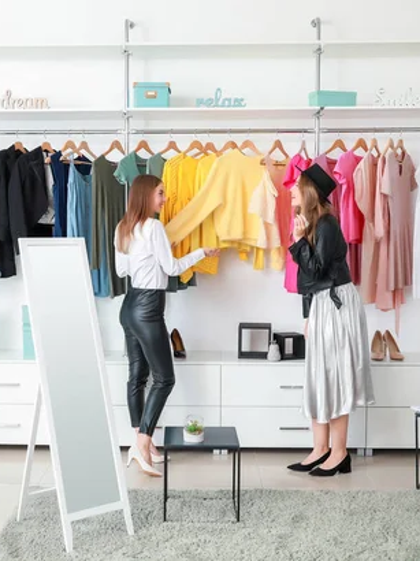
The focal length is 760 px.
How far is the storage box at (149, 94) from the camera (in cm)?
487.5
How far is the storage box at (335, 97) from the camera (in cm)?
480.1
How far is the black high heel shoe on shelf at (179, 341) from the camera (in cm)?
495.3
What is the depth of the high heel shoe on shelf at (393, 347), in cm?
498.0
